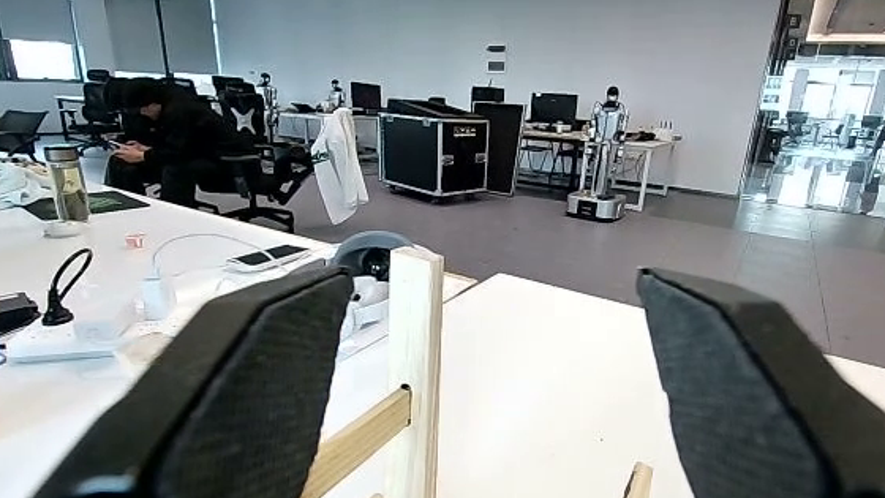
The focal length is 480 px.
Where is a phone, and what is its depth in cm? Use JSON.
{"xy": [255, 261], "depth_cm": 90.9}
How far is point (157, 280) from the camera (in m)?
0.649
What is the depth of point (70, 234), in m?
1.044
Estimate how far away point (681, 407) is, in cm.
7.7
